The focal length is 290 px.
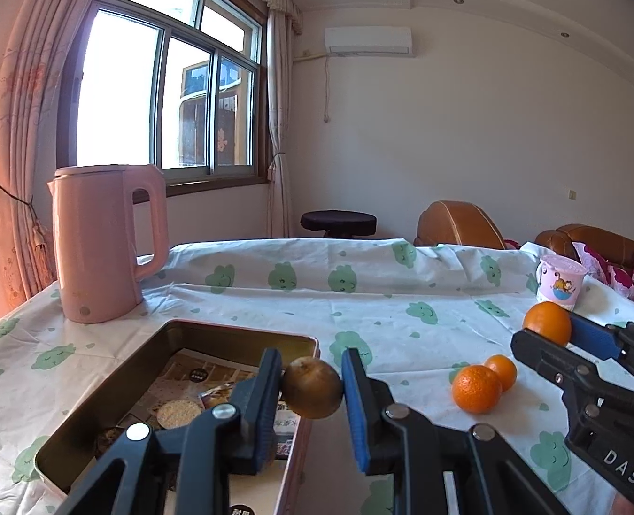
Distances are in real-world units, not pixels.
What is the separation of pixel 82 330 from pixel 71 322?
1.66 inches

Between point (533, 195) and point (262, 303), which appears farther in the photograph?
point (533, 195)

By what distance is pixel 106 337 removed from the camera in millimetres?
275

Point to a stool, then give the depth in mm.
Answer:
(337, 224), 2112 mm

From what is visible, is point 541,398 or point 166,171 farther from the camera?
point 166,171

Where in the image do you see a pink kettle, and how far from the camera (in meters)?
(100, 241), 0.303 meters

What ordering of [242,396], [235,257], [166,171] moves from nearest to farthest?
[242,396] → [235,257] → [166,171]

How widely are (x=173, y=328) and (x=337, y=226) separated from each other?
1907mm

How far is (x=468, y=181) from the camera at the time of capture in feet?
7.39

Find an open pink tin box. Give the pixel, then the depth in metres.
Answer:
(243, 332), 0.244 metres

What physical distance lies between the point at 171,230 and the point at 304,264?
3.940ft

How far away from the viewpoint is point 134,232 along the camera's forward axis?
0.36 metres

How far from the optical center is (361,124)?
2364 millimetres

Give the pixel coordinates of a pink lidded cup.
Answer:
[559,284]

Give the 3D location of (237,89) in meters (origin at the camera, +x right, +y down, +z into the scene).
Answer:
(-0.624, -1.376, 1.985)

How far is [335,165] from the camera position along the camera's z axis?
2513 millimetres

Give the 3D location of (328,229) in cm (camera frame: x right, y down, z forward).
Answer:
(8.5, -20.7, 213.5)

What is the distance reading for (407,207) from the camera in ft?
8.07

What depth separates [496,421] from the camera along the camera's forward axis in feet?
0.59

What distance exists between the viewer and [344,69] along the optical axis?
88.46 inches

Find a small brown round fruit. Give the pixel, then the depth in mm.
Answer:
(312, 387), 101 mm

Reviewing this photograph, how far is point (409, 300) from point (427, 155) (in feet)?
7.46
